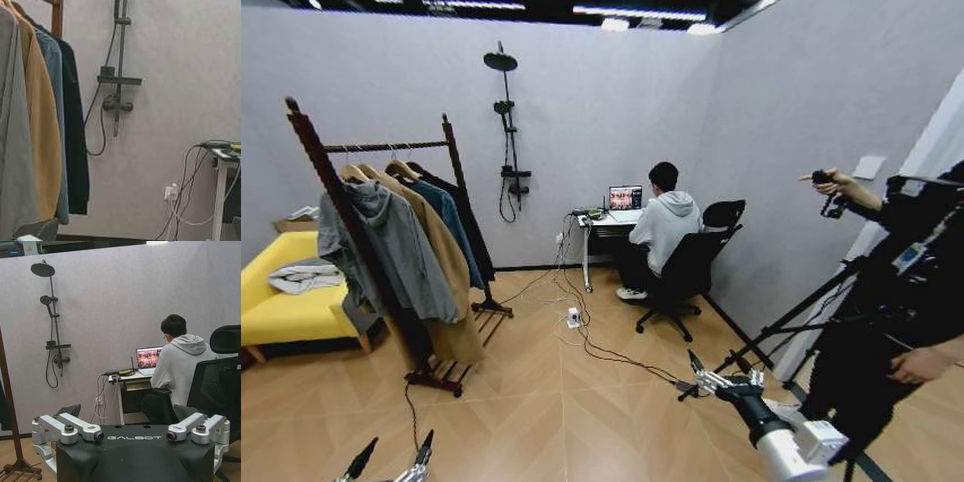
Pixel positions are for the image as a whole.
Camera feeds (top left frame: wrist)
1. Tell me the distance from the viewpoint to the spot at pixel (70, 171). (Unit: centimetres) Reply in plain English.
The spot at pixel (70, 171) has a depth from the camera of 131.9 centimetres.
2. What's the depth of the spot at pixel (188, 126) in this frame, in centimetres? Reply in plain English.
The spot at pixel (188, 126) appears at a camera distance of 244.8 centimetres.
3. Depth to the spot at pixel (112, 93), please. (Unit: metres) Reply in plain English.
In camera coordinates, the spot at pixel (112, 93) has a depth of 2.430 metres.
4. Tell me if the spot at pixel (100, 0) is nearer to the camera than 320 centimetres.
yes
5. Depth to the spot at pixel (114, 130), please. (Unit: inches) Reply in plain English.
Measured from the camera, the spot at pixel (114, 130) is 94.5 inches away.
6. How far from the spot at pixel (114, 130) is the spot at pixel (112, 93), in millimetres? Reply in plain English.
The 3D distance between the spot at pixel (112, 93) and the spot at pixel (114, 130) comes to 233 millimetres.
